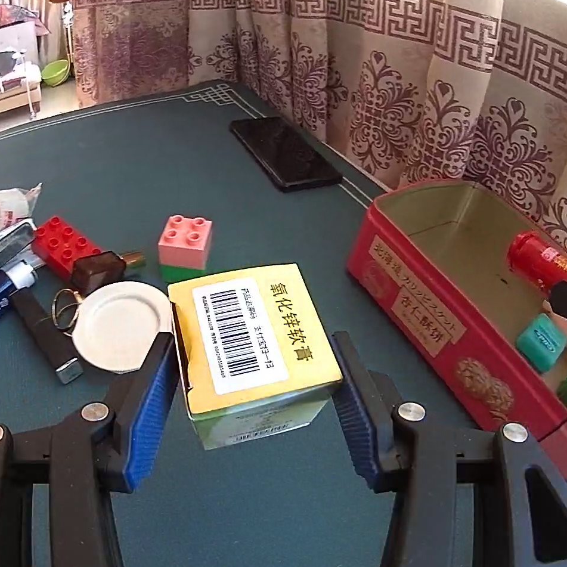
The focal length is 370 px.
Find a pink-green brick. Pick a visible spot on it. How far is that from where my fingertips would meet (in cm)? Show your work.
Where the fingertips would meet: pixel (249, 343), depth: about 13.1 cm
Pink-green brick: pixel (185, 245), depth: about 24.6 cm
Forward = object depth - fingertip depth = 24.6 - 13.1 = 11.5 cm
Right of the fingertips: about -4.3 cm
Down from the fingertips: about -3.7 cm
Distance = sqrt(forward^2 + right^2 + down^2) = sqrt(11.5^2 + (-4.3)^2 + (-3.7)^2) = 12.8 cm
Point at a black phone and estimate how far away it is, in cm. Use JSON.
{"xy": [285, 153], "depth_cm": 41.5}
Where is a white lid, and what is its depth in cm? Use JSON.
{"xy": [121, 326], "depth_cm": 21.5}
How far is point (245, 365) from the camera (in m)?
0.10
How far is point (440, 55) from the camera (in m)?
0.25
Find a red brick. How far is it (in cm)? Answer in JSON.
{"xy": [64, 245], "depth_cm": 25.4}
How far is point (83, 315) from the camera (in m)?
0.21
